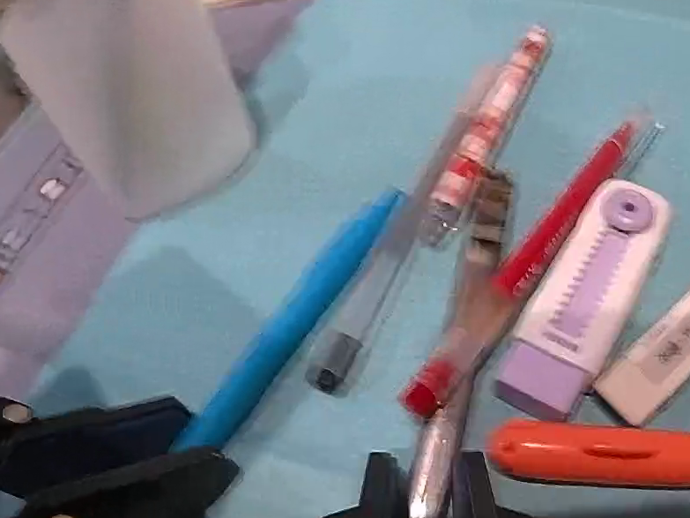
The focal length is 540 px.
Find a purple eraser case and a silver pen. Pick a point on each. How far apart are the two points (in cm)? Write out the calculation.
Purple eraser case: at (588, 290), depth ≈ 13.4 cm
Silver pen: at (434, 469), depth ≈ 12.2 cm
Difference in the image plane ≈ 5.8 cm
Depth difference = 13.4 - 12.2 = 1.2 cm
Straight-line distance = √(difference in the image plane² + depth difference²) = √(5.8² + 1.2²) = 5.9 cm
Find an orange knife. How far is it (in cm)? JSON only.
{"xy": [621, 453], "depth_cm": 11.5}
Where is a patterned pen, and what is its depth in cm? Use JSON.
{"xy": [490, 123], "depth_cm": 18.4}
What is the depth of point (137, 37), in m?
0.13
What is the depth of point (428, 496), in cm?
11.9
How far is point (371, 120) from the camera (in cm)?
20.1
